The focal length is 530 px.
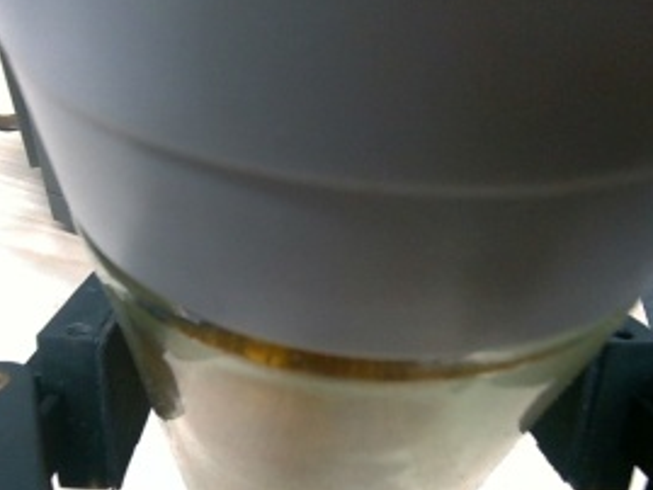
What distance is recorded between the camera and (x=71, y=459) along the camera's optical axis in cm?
7.0

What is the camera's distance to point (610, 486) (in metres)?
0.080

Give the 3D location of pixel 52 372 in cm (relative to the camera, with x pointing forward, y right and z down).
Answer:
(6.7, -3.7, 1.7)

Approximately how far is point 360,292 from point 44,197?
287mm

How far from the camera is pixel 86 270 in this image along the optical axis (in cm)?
24.6

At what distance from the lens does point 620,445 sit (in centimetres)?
7.8

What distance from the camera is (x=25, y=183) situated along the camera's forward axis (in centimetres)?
28.7

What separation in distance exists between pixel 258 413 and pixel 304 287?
0.022m

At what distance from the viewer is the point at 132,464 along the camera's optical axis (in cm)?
18.3

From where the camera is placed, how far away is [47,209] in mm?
273

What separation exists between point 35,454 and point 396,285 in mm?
41

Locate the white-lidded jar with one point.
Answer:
(370, 195)

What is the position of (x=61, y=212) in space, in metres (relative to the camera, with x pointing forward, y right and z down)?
(0.261, -0.137, -0.017)

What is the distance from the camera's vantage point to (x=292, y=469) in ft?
0.219
